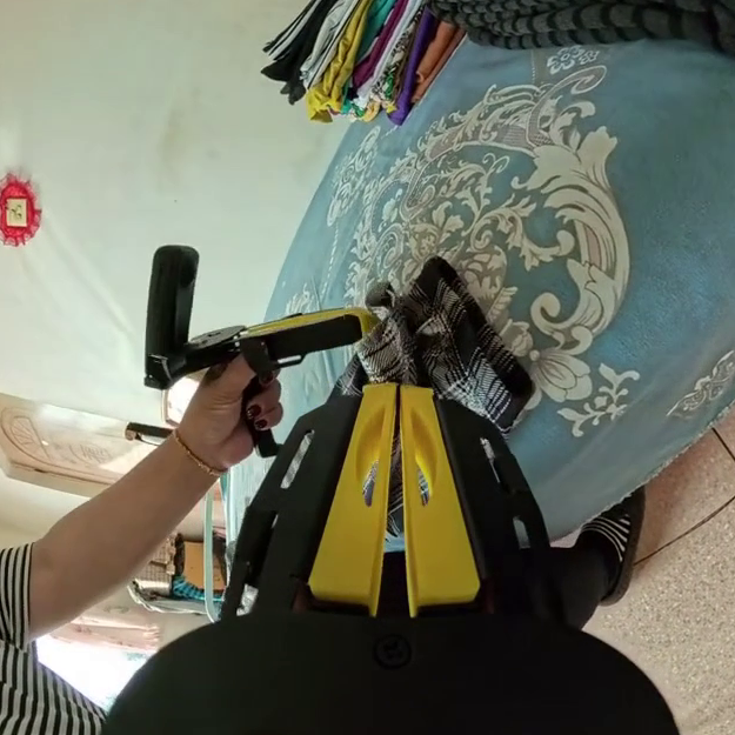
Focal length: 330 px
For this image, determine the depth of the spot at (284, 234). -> Roughly 1399 millimeters.
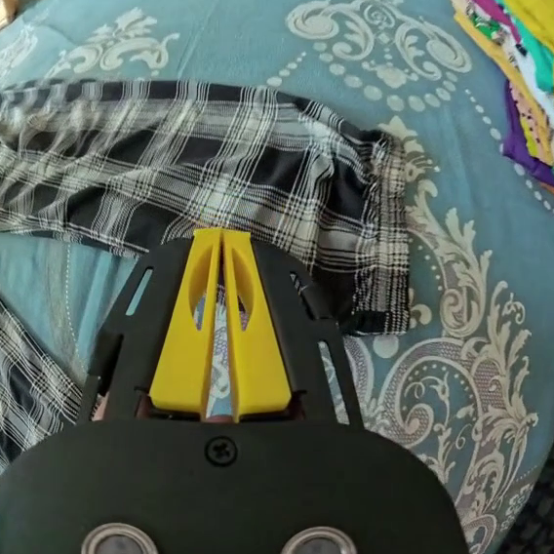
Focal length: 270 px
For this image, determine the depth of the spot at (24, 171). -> Roughly 293 millimeters.
